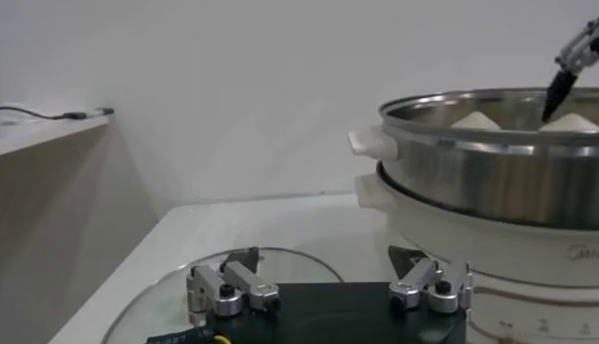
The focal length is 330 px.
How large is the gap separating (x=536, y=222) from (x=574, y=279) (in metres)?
0.061

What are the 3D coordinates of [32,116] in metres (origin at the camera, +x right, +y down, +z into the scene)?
(-0.489, -0.102, 0.604)

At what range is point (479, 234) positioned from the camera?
26.7 cm

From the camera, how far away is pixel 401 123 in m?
0.306

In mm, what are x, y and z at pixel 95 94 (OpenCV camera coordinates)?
(-399, -152, 643)

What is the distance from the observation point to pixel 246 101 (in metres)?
0.643

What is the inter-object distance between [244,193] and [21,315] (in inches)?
25.77

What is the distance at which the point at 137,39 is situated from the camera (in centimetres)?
60.7

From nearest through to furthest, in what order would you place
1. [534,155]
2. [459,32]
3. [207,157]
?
[534,155] → [459,32] → [207,157]

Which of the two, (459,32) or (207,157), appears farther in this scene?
(207,157)

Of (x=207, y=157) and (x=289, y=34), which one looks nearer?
(x=289, y=34)

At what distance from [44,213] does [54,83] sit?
28.8 centimetres

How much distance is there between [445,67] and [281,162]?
1.212 feet

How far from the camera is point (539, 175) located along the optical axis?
22.8 centimetres

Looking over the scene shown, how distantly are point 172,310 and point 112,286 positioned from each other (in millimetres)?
127

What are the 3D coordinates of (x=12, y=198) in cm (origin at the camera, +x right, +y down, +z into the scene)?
(-61.8, 5.7, 70.9)

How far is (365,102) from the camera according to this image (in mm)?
638

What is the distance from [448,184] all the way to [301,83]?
41.7 centimetres

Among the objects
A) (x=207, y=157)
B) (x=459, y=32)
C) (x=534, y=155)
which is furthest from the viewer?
(x=207, y=157)

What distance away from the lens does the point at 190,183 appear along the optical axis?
2.305 ft

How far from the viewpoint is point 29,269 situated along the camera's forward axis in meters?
0.766

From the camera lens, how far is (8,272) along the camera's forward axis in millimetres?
769

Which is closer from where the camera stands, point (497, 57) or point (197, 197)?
point (497, 57)
